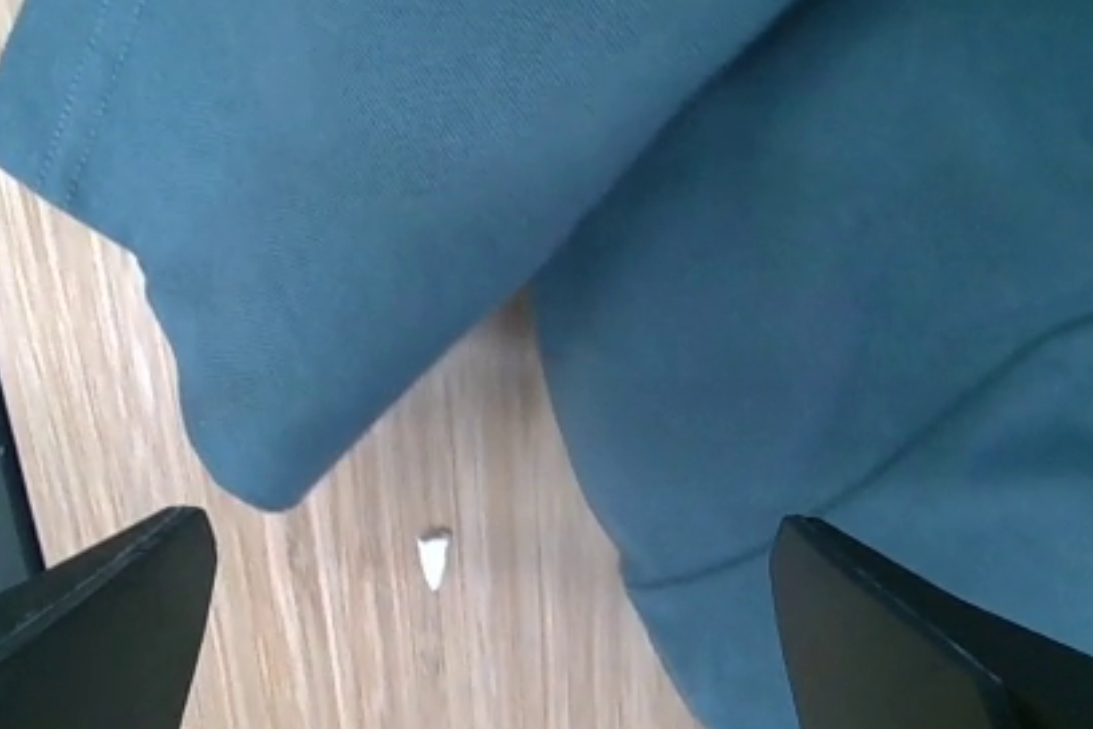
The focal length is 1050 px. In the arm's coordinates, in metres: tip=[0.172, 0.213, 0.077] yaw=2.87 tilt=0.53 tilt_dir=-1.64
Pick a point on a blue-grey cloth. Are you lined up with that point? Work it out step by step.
Blue-grey cloth: pixel (893, 121)
Where the gripper would land: (528, 392)
Error right in the picture: about 0.058 m
Error up in the picture: about 0.056 m
Picture right, in the arm's axes = (cos(yaw), sin(yaw)) = (cos(2.87), sin(2.87)) = (-0.963, 0.268)
Picture up, in the arm's axes = (-sin(yaw), cos(yaw)) = (-0.268, -0.963)
Move = error right * picture right + error up * picture up = 0.058 * (-0.963, 0.268) + 0.056 * (-0.268, -0.963) = (-0.071, -0.038) m
Target = tip + move = (0.172, 0.213) + (-0.071, -0.038) = (0.101, 0.175) m
Distance to move = sqrt((-0.071)^2 + (-0.038)^2) = 0.081 m
Lined up (within 0.02 m)? 0.081 >= 0.02, so no
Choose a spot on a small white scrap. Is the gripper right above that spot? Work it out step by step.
Small white scrap: pixel (435, 540)
Where the gripper would land: (528, 392)
Error right in the picture: about -0.020 m
Error up in the picture: about -0.035 m
Picture right, in the arm's axes = (cos(yaw), sin(yaw)) = (cos(2.87), sin(2.87)) = (-0.963, 0.268)
Picture up, in the arm's axes = (-sin(yaw), cos(yaw)) = (-0.268, -0.963)
Move = error right * picture right + error up * picture up = -0.020 * (-0.963, 0.268) + (-0.035) * (-0.268, -0.963) = (0.029, 0.028) m
Target = tip + move = (0.172, 0.213) + (0.029, 0.028) = (0.201, 0.241) m
Distance to move = sqrt(0.029^2 + 0.028^2) = 0.040 m
Lined up (within 0.02 m)? 0.040 >= 0.02, so no
